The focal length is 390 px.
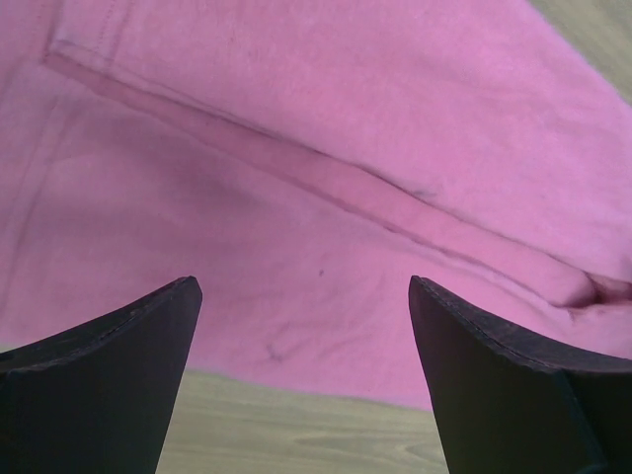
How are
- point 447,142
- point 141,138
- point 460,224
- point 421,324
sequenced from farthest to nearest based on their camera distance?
point 460,224
point 447,142
point 141,138
point 421,324

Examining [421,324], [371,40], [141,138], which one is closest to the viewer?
[421,324]

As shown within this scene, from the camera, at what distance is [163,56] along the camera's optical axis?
6.27 inches

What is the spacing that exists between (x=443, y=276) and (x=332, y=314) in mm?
80

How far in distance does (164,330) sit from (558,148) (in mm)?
264

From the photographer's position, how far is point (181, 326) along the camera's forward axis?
133mm

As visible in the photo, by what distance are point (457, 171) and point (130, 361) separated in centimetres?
20.1

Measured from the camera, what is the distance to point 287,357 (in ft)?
0.757

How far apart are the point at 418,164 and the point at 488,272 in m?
0.102

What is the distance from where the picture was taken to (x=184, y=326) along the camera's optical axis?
5.32 inches

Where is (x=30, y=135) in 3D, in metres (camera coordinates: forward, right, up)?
(0.152, -0.115, 0.042)

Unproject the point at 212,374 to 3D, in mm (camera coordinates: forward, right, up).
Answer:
(216, -59, -74)

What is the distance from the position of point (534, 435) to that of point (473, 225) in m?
0.199

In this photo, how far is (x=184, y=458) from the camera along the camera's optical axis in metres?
0.227

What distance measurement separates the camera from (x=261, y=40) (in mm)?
171

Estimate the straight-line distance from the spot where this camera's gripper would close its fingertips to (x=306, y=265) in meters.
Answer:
0.066

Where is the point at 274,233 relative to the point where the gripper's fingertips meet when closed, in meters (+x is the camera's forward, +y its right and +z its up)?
(0.053, -0.017, 0.021)

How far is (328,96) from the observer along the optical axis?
189 mm

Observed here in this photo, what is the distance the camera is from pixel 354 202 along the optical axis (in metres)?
0.213

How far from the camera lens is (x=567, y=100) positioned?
0.245m

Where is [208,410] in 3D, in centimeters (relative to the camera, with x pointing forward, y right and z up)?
(22.3, -6.4, -9.7)

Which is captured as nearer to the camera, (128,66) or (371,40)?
(128,66)

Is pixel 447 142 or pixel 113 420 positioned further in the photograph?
pixel 447 142

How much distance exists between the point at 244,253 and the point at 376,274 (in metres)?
0.082

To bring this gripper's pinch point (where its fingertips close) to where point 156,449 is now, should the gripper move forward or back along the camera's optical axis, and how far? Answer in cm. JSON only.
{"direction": "back", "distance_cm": 3.7}

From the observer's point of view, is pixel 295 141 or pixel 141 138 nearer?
pixel 141 138

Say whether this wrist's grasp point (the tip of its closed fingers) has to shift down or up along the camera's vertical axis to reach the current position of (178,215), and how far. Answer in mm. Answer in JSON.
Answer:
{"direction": "up", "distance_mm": 29}
